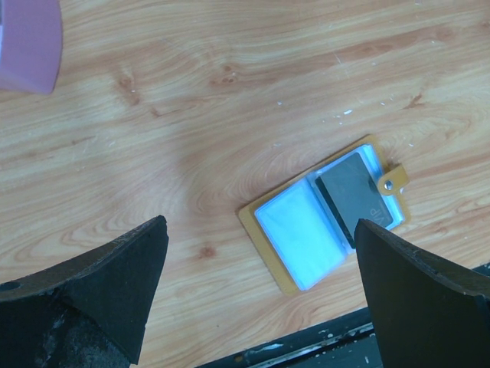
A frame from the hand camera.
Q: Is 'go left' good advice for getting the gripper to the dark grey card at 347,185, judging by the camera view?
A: no
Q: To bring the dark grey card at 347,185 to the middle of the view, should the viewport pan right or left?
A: right
